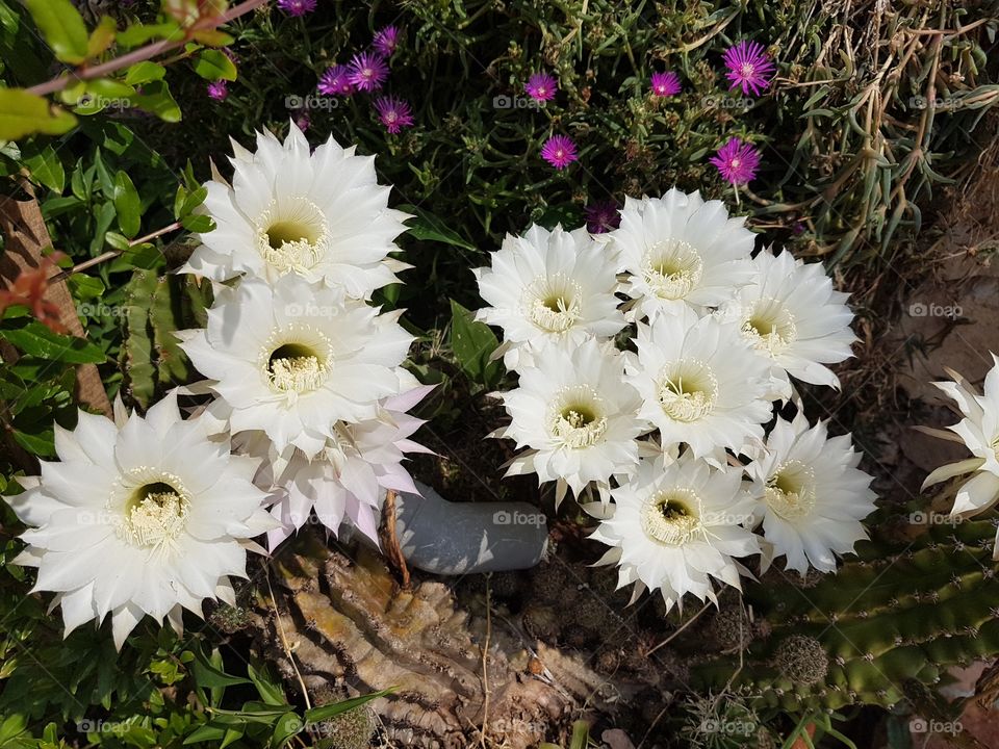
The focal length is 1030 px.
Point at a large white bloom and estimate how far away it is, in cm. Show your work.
Position in the image: (297, 359)
Opposite edges: (182, 346), (399, 369)
Span in the image = √((399 − 182)² + (369 − 346)²) = 218 px
True span ≈ 10.8 cm
Distance = focal length × true span ÷ span in the image = 1030 × 10.8 ÷ 218 = 51.0 cm
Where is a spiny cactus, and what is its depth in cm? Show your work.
Position in the image: (157, 333)
Opposite edges: (144, 407), (169, 276)
Span in the image = √((169 − 144)² + (407 − 276)²) = 133 px
True span ≈ 7.6 cm
Distance = focal length × true span ÷ span in the image = 1030 × 7.6 ÷ 133 = 58.9 cm
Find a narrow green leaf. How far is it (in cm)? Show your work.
Position in the image: (341, 706)
Opposite edges: (305, 719), (394, 689)
Span in the image = √((394 − 305)² + (719 − 689)²) = 94 px
True span ≈ 5.5 cm
Distance = focal length × true span ÷ span in the image = 1030 × 5.5 ÷ 94 = 60.3 cm
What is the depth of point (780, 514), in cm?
62.5
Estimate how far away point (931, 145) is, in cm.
71.1
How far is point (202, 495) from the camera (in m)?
0.52
